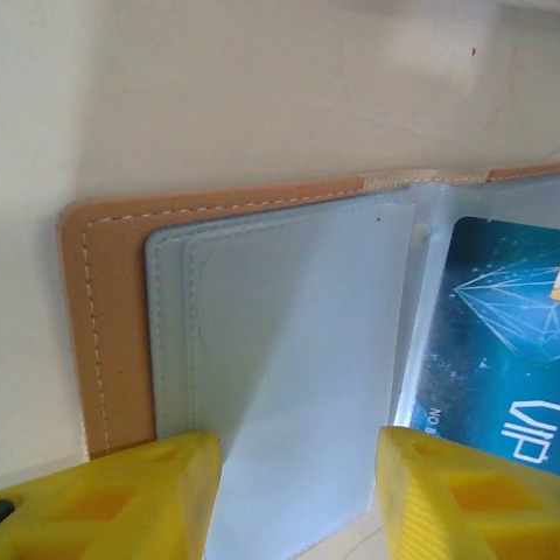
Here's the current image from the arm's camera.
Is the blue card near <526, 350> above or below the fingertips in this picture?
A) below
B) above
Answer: B)
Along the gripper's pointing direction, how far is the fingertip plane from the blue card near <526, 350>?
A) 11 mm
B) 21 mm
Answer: B)
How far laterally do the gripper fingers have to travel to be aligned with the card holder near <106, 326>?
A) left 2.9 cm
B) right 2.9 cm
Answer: A)
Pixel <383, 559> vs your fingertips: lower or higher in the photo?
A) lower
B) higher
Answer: A)
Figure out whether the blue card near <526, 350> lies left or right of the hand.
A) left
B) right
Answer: B)
